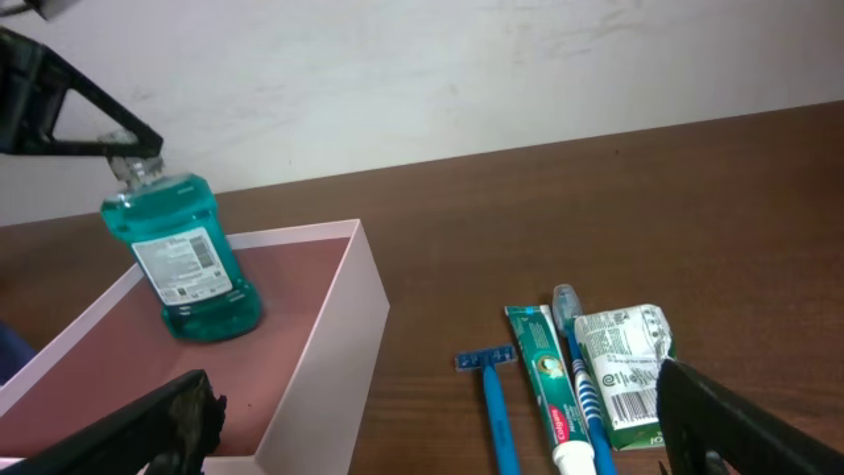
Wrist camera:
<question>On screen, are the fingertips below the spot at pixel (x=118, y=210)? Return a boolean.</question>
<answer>True.</answer>
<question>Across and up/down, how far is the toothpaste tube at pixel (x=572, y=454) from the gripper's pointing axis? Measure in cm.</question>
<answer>7.9 centimetres right; 12.3 centimetres down.</answer>
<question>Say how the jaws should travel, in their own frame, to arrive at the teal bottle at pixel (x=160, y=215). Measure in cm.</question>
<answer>17.4 centimetres left; 3.5 centimetres down; 19.2 centimetres forward.</answer>
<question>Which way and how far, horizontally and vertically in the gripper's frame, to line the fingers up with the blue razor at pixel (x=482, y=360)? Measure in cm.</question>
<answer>4.3 centimetres right; 13.0 centimetres down.</answer>
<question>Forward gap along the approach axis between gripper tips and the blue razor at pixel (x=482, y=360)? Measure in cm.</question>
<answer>16.2 centimetres.</answer>
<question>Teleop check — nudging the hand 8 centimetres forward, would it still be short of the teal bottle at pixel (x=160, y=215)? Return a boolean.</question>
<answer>True</answer>
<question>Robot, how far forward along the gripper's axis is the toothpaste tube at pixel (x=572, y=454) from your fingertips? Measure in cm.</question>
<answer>8.2 centimetres.</answer>
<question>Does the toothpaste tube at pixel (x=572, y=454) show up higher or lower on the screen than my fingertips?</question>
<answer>Lower.</answer>
